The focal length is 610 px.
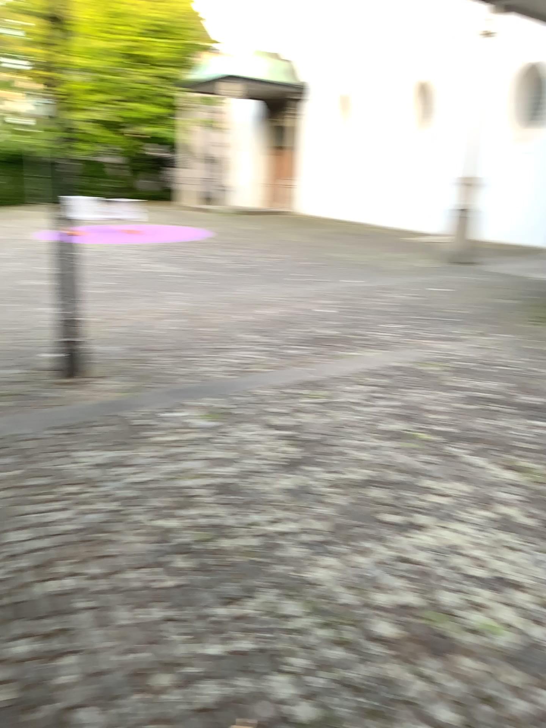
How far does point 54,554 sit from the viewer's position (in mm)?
2432

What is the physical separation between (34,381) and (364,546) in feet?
10.1

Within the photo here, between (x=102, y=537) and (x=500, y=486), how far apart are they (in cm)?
193

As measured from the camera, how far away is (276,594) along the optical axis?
221cm

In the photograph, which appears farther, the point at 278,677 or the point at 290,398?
the point at 290,398

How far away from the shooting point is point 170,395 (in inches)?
168

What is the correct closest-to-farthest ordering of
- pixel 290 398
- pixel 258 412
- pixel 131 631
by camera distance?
pixel 131 631
pixel 258 412
pixel 290 398

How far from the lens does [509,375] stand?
474 centimetres

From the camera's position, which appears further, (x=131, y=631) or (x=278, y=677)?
(x=131, y=631)

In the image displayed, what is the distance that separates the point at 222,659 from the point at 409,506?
1.27 m

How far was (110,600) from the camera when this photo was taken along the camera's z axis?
217 cm

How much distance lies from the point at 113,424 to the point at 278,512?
1.44m

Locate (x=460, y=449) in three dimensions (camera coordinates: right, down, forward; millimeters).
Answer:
(1067, 500, 3465)

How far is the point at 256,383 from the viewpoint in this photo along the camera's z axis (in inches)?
178

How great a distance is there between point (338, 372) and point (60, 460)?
7.51 feet

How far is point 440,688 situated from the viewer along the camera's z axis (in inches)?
70.8

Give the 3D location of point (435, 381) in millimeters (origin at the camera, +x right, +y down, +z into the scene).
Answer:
(1220, 146, 4594)

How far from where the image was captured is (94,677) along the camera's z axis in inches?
72.0

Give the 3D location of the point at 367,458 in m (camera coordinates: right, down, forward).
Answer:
(0.51, 0.53, 3.35)

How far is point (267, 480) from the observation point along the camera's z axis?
121 inches

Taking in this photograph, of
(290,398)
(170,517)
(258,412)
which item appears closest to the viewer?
(170,517)

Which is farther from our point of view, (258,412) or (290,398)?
(290,398)

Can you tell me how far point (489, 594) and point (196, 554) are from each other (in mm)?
1130
